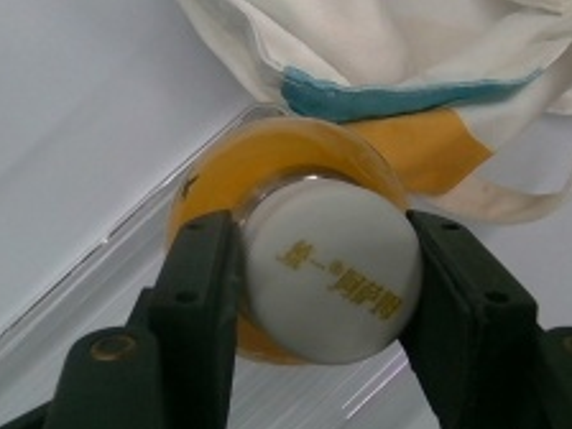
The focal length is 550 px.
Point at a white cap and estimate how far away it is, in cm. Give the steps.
Pixel: (335, 266)
Endpoints: (331, 180), (331, 363)
Span in pixels = 363 - 180 = 183 px
Real span: about 3.1 cm
Depth = focal length * real span / span in pixels = 550 * 3.1 / 183 = 9.3 cm
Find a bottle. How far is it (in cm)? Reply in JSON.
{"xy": [305, 185], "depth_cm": 9.3}
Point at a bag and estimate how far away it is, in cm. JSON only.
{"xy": [425, 26], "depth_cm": 27.6}
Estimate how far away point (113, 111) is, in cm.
26.6
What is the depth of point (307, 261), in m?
0.091
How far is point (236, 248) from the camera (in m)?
0.095
